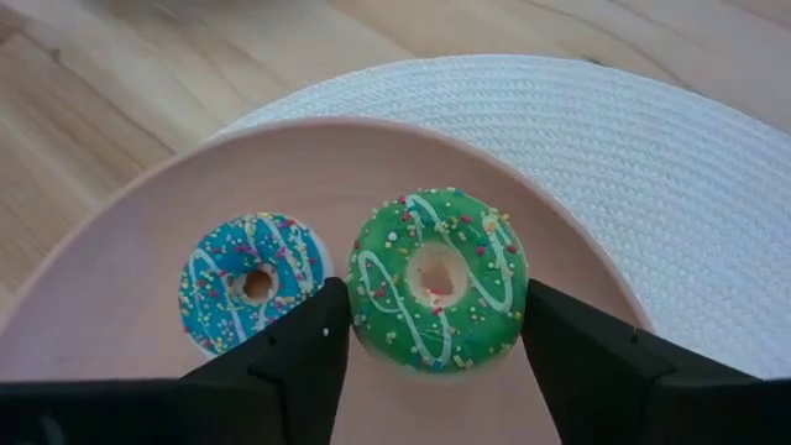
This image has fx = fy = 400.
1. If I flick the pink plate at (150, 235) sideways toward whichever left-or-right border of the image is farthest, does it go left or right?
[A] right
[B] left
[A] right
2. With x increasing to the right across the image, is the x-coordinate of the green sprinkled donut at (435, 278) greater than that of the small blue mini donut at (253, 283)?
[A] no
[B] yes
[B] yes
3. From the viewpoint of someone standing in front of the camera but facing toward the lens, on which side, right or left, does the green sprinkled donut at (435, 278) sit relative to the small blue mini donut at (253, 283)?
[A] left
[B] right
[A] left
